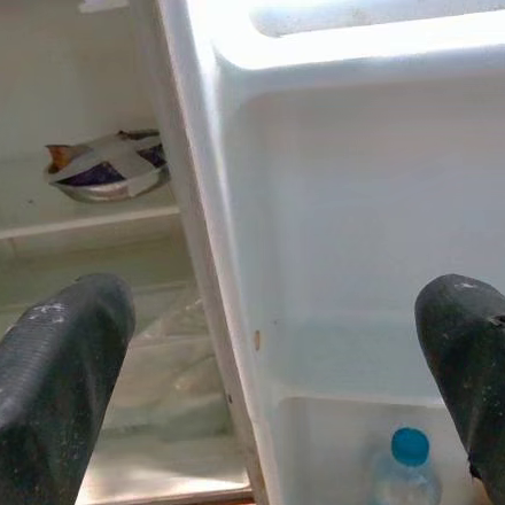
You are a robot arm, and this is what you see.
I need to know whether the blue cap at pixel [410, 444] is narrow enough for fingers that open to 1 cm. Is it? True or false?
false

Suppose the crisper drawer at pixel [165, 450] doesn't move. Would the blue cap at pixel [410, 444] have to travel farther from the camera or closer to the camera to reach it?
farther

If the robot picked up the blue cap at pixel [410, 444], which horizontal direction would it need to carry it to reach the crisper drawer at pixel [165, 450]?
left

